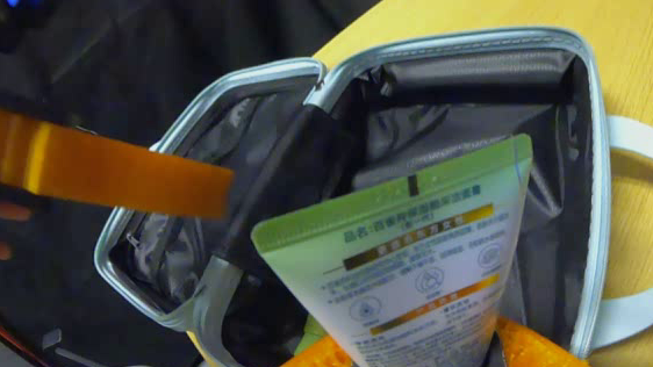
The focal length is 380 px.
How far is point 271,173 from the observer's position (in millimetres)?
293

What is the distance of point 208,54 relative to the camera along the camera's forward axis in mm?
742

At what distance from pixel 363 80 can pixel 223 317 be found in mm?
269

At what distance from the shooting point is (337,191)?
323mm

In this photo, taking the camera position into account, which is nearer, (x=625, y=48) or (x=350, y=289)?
(x=350, y=289)

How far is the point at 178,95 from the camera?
736 mm

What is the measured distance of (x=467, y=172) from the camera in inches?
2.63

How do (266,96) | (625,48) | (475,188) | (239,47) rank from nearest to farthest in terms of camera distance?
(475,188), (625,48), (266,96), (239,47)

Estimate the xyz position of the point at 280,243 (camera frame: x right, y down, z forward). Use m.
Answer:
(-0.009, 0.013, 0.069)

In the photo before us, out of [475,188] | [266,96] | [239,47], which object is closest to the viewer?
[475,188]

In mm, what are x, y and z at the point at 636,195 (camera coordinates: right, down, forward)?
(226, 15, 207)

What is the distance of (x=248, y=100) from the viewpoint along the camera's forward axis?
1.523ft

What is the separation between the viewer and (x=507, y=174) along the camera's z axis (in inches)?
2.66

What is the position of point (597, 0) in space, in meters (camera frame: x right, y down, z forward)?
(0.336, -0.274, 0.334)

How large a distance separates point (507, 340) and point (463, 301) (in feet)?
0.170

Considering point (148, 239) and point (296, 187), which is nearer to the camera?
point (296, 187)

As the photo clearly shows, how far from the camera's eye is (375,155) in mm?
340

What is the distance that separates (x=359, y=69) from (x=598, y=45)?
0.266 m

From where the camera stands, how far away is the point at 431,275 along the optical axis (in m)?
0.075

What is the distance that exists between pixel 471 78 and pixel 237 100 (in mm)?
306

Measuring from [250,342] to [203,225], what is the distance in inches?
5.36

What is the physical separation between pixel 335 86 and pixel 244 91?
171 millimetres

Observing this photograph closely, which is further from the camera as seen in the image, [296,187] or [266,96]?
[266,96]
